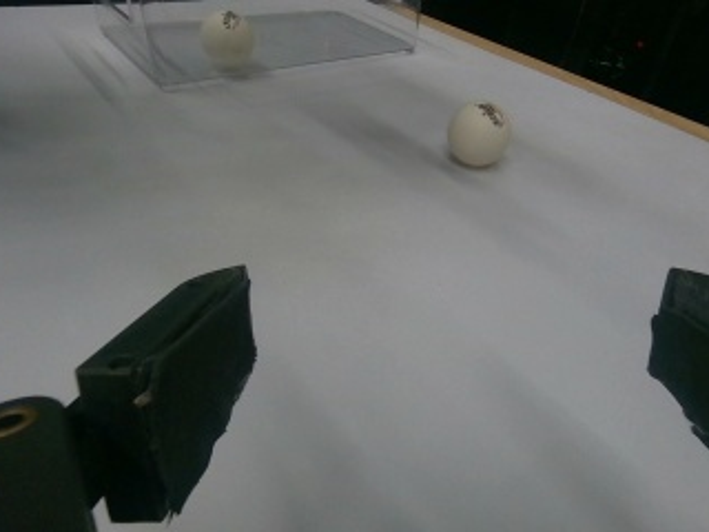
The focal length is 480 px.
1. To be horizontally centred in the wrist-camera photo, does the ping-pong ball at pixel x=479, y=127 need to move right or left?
Left.
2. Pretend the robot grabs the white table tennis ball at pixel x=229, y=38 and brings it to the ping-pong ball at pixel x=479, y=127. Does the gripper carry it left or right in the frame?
Right.
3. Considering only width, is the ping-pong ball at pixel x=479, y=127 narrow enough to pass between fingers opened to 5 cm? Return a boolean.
True
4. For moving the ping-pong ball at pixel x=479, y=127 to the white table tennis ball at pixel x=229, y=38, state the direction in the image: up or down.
Up.
